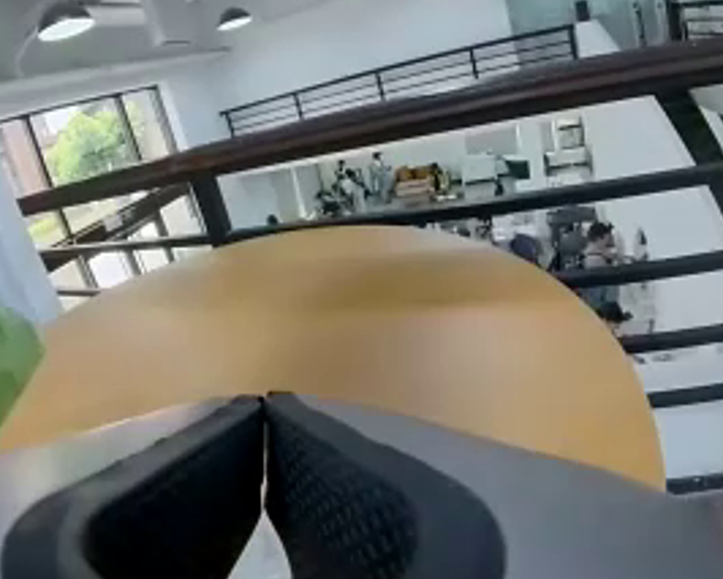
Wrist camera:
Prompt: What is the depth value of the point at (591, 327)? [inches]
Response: About 17.7 inches

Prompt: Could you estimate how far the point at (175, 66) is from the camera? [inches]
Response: About 207.4 inches

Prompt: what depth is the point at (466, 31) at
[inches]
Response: About 212.6 inches

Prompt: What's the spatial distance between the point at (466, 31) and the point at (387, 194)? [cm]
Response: About 282.0 centimetres

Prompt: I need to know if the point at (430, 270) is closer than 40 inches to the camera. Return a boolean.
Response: True

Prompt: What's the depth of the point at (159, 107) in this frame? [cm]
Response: About 550.4 centimetres

